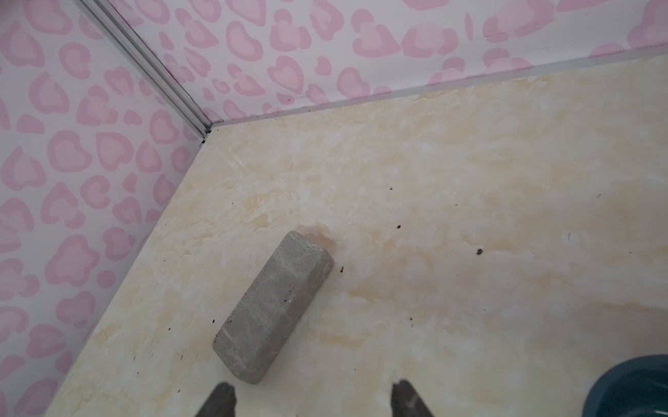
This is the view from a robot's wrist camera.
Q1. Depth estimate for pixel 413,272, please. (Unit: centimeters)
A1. Roughly 37.1 cm from the viewpoint.

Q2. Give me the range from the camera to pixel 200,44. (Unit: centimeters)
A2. About 62.3 cm.

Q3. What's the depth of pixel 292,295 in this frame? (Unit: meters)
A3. The camera is 0.379 m from pixel 292,295.

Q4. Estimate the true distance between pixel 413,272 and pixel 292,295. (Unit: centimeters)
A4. Best guess: 13.2 cm.

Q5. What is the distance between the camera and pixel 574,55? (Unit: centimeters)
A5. Approximately 44.8 cm.

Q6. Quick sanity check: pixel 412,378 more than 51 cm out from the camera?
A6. no

